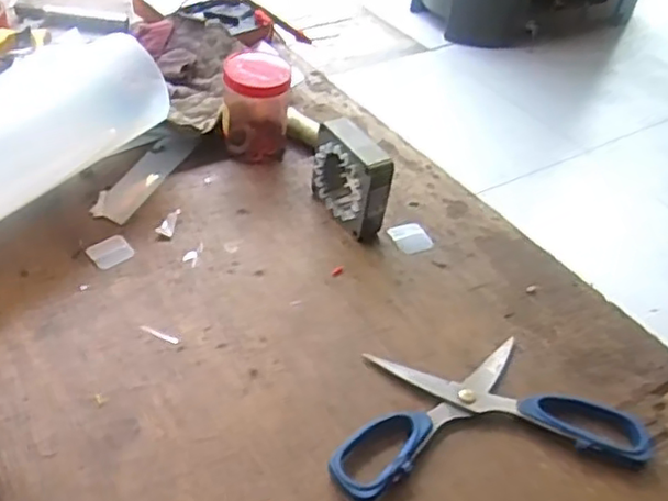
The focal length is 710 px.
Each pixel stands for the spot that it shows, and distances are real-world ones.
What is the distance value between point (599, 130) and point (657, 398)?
164.5 centimetres

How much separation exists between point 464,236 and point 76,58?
1.173 feet

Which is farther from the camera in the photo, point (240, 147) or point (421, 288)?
point (240, 147)

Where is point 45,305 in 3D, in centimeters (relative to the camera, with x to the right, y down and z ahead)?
(-21.0, 4.0, 49.6)

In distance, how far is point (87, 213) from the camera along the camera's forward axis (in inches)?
22.41

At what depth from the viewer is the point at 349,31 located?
270.1 centimetres

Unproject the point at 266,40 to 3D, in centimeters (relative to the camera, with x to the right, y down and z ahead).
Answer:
(-7.5, -23.1, 78.1)

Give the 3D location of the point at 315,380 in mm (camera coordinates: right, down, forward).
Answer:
(-13, 87, 478)

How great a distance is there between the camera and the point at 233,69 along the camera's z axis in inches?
24.12

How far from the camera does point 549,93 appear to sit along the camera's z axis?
6.989 feet

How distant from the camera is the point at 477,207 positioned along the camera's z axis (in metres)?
0.633

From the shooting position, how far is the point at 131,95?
0.592m

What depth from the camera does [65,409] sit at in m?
0.438

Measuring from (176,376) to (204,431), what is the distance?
47 millimetres

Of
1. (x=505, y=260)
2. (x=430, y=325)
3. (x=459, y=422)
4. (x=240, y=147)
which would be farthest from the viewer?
(x=240, y=147)

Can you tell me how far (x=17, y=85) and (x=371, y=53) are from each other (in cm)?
189.8

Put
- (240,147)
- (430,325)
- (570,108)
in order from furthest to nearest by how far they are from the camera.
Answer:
(570,108) → (240,147) → (430,325)

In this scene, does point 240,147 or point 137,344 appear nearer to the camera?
point 137,344

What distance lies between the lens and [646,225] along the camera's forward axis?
1767mm

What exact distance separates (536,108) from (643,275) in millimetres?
652

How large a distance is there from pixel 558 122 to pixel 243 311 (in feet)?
5.750

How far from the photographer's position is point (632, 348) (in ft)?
1.768
